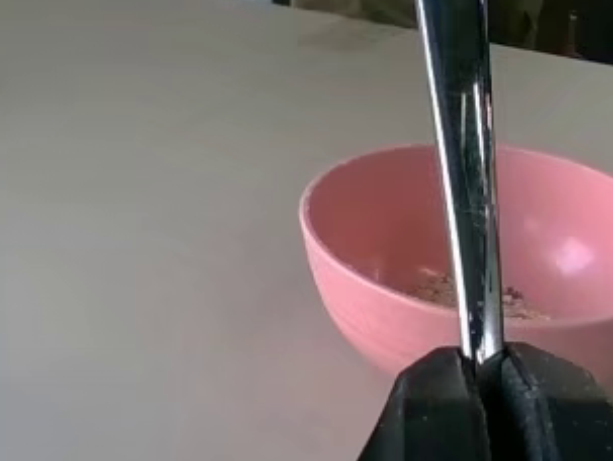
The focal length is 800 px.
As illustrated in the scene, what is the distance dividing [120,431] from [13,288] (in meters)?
0.097

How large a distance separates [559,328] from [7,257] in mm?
225

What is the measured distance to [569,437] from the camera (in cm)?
6.7

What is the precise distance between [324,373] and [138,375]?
62 millimetres

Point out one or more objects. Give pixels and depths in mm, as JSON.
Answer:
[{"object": "bowl", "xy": [587, 261], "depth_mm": 286}]

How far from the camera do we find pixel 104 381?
10.43 inches

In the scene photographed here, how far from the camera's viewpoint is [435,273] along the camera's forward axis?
31.1cm

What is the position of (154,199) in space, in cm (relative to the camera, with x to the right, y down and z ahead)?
(-6.9, -1.4, 38.3)

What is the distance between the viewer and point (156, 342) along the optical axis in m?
0.283

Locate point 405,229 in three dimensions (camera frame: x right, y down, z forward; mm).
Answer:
(39, 0, 310)

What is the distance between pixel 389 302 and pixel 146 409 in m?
0.088

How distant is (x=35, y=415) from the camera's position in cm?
25.0

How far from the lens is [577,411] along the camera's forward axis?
71 mm

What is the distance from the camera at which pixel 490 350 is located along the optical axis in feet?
0.292

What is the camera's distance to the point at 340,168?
0.966 feet
